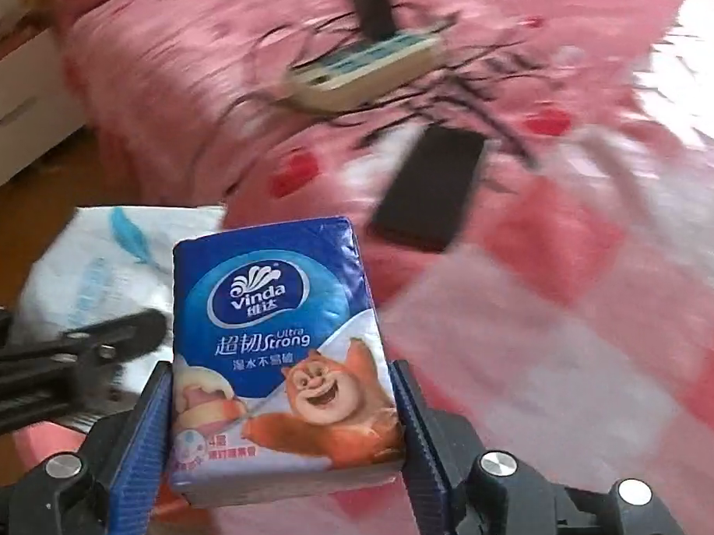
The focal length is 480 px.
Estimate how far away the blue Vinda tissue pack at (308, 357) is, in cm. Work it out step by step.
True size: about 4.8 cm
Edge pixels: (173, 374), (383, 348)
Size in pixels = sqrt((383 - 173)^2 + (374 - 348)^2) = 212 px
Depth = focal length * true size / size in pixels = 480 * 4.8 / 212 = 10.9 cm
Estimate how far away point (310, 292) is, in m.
0.115
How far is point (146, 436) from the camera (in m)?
0.088
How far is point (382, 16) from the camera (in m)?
0.487
